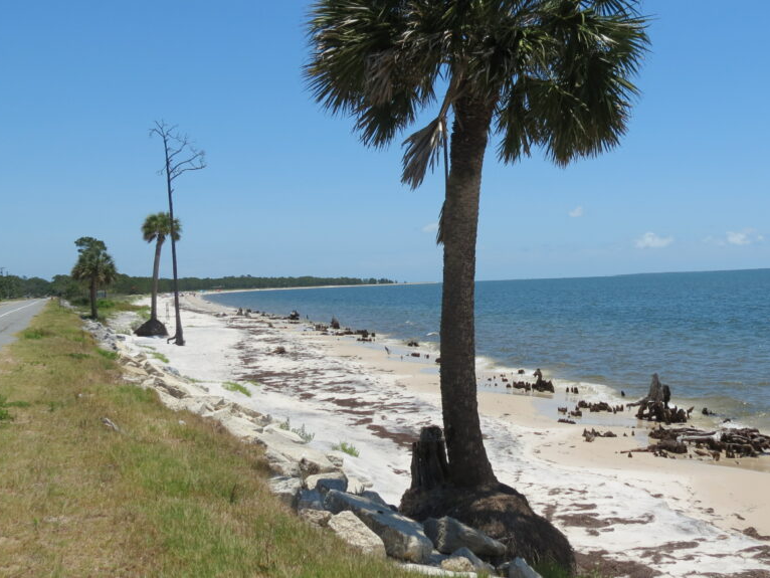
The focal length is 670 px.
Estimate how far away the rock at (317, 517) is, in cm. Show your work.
Endpoints: (299, 509), (329, 520)
Real size ≈ 29.5 cm
Apparent size = √((329 − 299)² + (520 − 509)²) = 32 px
Depth = focal length × real size ÷ apparent size = 670 × 29.5 ÷ 32 = 617.7 cm
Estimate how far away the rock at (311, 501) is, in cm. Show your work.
Endpoints: (296, 499), (323, 499)
Real size ≈ 28.9 cm
Apparent size = 323 − 296 = 27 px
Depth = focal length × real size ÷ apparent size = 670 × 28.9 ÷ 27 = 717.1 cm
